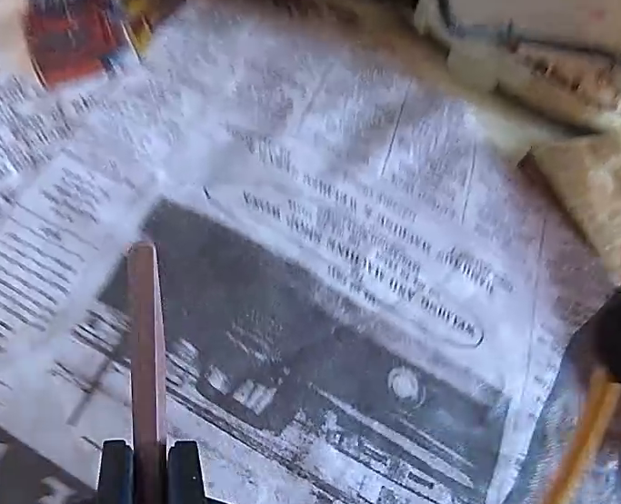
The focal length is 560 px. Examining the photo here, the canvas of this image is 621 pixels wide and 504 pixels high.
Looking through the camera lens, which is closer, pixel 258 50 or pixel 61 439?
pixel 61 439

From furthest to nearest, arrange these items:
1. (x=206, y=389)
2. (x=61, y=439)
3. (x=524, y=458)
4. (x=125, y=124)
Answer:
(x=125, y=124), (x=524, y=458), (x=206, y=389), (x=61, y=439)

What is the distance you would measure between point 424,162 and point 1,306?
207 mm

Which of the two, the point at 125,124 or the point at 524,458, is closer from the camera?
the point at 524,458

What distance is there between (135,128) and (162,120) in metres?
0.014

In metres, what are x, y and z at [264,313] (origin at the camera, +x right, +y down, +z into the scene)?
(-0.017, 0.023, 0.209)

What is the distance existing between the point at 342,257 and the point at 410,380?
0.186 feet

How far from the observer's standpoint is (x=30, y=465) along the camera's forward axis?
0.511 feet

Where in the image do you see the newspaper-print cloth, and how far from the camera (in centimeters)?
(335, 243), 23.3 centimeters

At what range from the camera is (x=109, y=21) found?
0.283m

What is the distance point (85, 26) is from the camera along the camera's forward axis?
0.275 m

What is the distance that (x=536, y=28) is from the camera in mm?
276

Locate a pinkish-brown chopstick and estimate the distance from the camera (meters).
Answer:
[146, 361], 0.123 meters

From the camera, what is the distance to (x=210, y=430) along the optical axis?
0.588 feet

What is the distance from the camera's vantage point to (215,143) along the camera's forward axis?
0.816 ft

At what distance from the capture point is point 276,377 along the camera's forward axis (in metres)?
0.197

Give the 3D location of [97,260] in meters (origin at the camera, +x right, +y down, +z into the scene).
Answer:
(-0.080, 0.002, 0.201)

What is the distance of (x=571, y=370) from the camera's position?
24.1 cm

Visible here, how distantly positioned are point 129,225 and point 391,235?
0.370 ft
